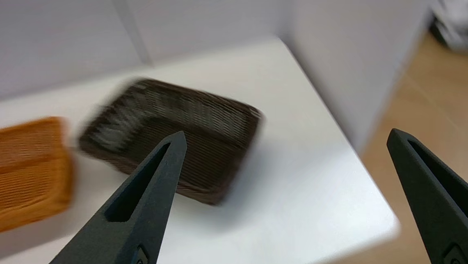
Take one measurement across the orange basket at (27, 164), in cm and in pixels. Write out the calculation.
Physical span ≈ 19.6 cm
Edges: (36, 119), (36, 221)
Span in pixels = 221 - 119 = 102 px
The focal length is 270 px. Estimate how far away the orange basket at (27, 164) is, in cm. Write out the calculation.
Depth = focal length × physical span / span in pixels = 270 × 19.6 / 102 = 51.9 cm
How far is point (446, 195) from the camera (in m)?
0.085
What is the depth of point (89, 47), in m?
0.637
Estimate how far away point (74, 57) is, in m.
0.646
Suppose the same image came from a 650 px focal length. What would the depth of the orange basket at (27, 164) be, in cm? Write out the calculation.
Depth = focal length × physical span / span in pixels = 650 × 19.6 / 102 = 124.9 cm
